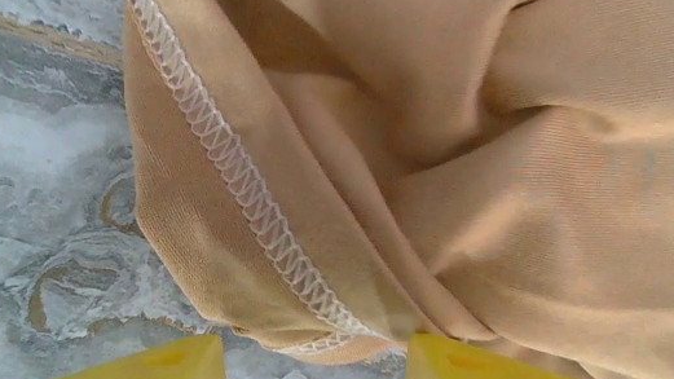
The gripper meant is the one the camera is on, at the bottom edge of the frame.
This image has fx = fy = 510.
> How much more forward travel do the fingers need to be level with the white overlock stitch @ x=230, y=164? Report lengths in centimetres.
1.7 cm.
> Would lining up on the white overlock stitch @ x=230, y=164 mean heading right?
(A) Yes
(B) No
(B)
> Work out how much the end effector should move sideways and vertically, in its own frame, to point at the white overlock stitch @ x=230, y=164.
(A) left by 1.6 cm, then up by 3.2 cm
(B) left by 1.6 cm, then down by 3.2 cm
(A)
